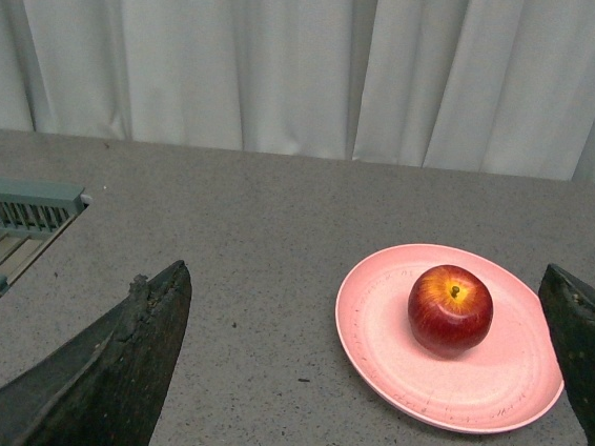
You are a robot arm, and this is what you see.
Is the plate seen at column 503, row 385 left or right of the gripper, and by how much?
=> 15.8 centimetres right
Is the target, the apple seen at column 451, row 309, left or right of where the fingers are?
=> right
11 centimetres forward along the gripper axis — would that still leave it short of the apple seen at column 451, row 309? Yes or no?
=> yes
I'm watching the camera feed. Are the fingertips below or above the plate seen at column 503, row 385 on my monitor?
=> above
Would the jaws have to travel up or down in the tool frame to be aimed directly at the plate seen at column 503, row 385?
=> down
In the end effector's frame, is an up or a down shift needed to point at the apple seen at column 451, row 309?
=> down
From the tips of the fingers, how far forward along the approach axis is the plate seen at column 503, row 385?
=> ~17.2 centimetres
